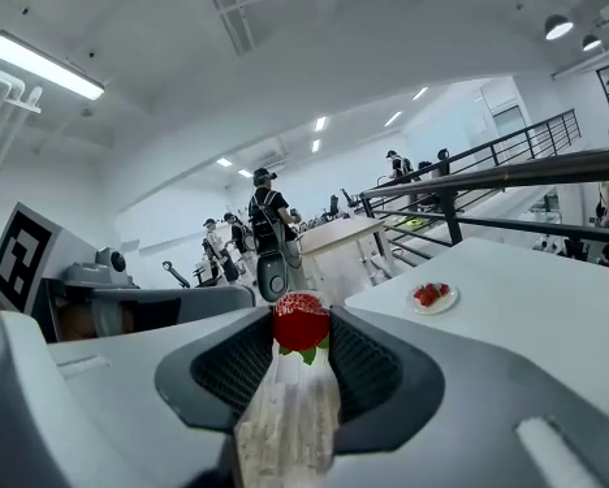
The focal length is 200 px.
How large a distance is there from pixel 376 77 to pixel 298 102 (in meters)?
1.18

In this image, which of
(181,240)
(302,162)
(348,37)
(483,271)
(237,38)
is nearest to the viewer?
(483,271)

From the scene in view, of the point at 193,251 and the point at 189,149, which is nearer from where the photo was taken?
the point at 189,149

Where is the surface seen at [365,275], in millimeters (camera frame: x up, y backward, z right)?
(-428, -2576, 803)

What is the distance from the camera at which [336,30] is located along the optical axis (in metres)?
1.75

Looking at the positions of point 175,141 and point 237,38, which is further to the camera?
point 175,141

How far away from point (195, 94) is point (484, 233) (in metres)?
4.66

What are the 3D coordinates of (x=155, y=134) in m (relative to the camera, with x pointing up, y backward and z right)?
(1.469, -2.098, -2.132)

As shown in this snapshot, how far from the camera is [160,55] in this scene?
1.33 meters

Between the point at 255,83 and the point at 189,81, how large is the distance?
991 millimetres

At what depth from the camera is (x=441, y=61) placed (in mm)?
1882

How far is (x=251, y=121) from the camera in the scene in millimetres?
2140

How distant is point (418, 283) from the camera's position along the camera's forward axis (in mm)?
628

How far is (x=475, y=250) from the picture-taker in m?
0.60

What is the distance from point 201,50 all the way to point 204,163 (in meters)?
1.51

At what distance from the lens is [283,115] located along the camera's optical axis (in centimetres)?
213.9

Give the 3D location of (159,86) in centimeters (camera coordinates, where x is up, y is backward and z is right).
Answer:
(206.7, -177.6, -202.1)

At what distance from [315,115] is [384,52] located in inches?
57.88

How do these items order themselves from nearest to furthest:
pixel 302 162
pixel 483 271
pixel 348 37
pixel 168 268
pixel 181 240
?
1. pixel 483 271
2. pixel 348 37
3. pixel 168 268
4. pixel 181 240
5. pixel 302 162

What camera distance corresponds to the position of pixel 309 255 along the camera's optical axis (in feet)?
5.71

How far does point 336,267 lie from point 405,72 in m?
3.23

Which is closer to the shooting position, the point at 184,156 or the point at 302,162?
the point at 184,156

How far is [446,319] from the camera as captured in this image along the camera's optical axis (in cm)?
43.3
